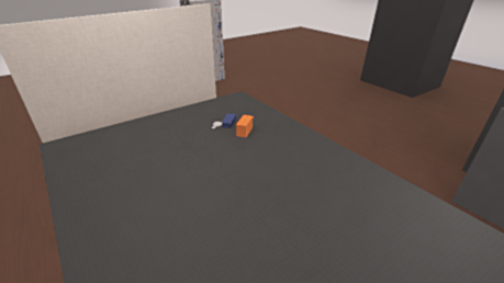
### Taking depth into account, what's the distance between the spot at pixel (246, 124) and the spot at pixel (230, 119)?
9.2 cm.

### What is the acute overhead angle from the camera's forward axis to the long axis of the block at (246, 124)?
17°.

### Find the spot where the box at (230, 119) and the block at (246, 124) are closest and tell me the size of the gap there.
3.2 cm.

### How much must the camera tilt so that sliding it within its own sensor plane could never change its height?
59°.

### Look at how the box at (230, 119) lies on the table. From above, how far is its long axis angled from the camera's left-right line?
79°.

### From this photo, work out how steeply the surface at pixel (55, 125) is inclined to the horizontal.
90°.

